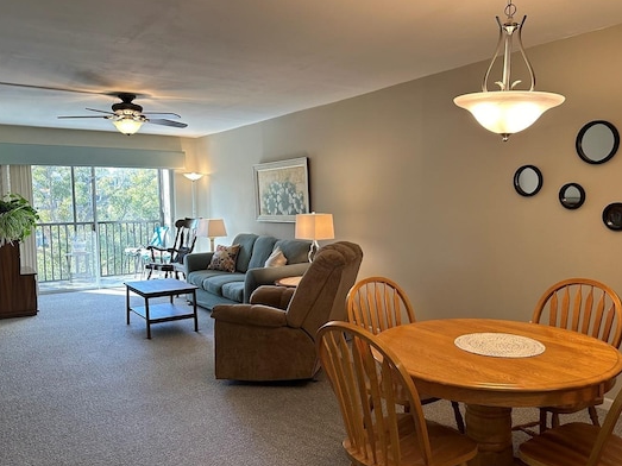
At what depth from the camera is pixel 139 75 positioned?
423 cm

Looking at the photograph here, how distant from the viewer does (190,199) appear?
8.82m

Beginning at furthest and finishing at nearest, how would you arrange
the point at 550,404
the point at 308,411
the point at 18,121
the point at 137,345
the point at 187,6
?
the point at 18,121
the point at 137,345
the point at 308,411
the point at 187,6
the point at 550,404

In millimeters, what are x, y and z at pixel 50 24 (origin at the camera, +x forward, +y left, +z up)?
(3020, 1468, 1179)

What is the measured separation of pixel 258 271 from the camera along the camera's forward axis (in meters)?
5.16

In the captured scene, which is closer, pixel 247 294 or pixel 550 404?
pixel 550 404

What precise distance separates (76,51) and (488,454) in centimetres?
346

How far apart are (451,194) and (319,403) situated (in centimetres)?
196

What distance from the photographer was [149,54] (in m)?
3.63

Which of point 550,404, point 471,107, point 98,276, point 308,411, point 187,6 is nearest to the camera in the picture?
point 550,404

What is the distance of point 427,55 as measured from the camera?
3691 millimetres

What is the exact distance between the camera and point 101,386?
385 centimetres

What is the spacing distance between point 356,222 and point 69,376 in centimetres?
288

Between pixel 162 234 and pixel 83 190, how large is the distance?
1.35 m

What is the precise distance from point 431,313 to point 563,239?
1369 millimetres

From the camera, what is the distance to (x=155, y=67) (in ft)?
13.0

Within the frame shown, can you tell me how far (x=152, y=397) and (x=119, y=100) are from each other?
9.91 feet

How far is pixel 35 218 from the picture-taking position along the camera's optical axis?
21.0ft

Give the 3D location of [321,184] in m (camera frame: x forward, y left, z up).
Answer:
(5.75, -0.12, 0.53)

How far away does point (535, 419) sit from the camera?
3.10m

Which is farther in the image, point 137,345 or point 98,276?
point 98,276

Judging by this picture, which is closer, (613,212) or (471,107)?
(471,107)

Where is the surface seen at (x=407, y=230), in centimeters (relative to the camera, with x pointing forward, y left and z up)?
(462, -87, 3)
